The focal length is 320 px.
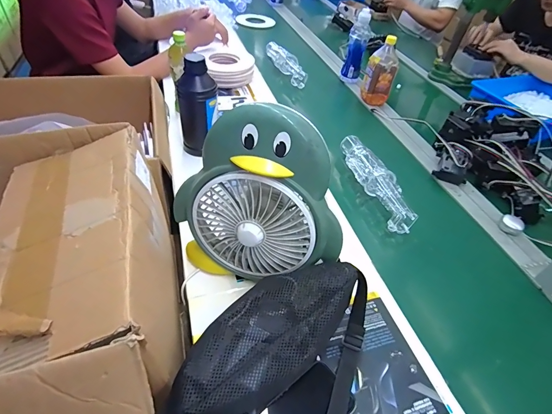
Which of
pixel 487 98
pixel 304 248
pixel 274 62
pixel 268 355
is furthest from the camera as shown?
pixel 274 62

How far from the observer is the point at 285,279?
0.472 m

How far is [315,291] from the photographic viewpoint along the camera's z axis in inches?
17.55

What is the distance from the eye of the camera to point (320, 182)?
1.402ft

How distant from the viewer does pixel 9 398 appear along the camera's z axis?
255mm

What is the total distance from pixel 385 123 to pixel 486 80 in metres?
0.528

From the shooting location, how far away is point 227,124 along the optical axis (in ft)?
1.341

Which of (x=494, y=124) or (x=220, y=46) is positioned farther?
(x=220, y=46)

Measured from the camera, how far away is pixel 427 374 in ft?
1.550

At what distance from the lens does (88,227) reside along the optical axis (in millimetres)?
391

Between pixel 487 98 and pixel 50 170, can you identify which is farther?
pixel 487 98

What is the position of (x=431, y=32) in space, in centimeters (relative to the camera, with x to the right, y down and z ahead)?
(92.1, -103.1, 191.3)

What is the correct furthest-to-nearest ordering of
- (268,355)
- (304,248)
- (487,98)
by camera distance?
1. (487,98)
2. (304,248)
3. (268,355)

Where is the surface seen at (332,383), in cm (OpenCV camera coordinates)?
(7.6, 23.7, 43.4)

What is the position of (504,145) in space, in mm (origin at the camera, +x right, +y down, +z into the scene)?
(591, -158, 833)

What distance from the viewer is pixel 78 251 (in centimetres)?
36.9

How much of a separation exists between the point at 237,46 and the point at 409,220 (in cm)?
100.1

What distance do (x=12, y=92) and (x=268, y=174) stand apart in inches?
33.33

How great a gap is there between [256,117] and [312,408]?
1.252ft

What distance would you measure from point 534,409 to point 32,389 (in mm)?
696

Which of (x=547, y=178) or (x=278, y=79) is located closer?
(x=547, y=178)

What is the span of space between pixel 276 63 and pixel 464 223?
2.750 ft

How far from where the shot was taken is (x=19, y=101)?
0.872m
